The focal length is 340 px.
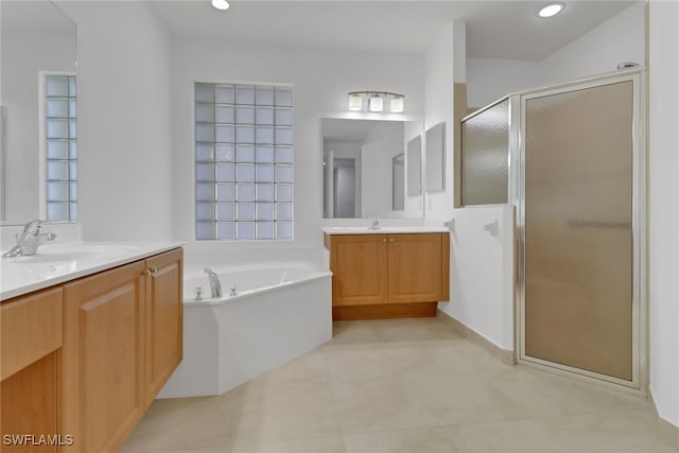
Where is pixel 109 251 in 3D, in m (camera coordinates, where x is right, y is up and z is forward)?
(-0.99, -0.11, 1.47)

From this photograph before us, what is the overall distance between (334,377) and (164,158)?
93.6 inches

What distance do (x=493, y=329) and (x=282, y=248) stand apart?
2.01 metres

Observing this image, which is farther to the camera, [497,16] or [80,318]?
[497,16]

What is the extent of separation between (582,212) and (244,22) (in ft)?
9.69

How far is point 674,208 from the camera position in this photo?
1.47 metres

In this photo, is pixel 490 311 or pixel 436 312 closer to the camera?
pixel 490 311

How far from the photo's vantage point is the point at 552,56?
3.49 m

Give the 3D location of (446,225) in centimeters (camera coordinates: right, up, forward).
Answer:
(96, 1, 307)

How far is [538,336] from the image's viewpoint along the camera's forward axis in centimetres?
217

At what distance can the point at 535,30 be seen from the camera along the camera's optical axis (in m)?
3.03

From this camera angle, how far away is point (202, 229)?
135 inches

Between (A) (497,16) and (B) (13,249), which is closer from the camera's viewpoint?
(B) (13,249)

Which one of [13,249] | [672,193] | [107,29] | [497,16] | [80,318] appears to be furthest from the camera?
[497,16]

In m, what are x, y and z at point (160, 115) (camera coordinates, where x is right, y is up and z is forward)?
(-1.55, 0.96, 2.96)

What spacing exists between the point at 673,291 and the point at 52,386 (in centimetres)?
223

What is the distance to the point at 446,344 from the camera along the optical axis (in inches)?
101

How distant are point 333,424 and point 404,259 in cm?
162

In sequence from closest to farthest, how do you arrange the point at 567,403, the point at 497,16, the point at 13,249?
1. the point at 13,249
2. the point at 567,403
3. the point at 497,16

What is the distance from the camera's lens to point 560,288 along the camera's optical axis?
2076mm

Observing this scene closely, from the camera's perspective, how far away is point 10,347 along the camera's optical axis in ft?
2.20

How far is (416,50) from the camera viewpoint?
348 cm

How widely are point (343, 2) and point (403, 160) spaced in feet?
5.15
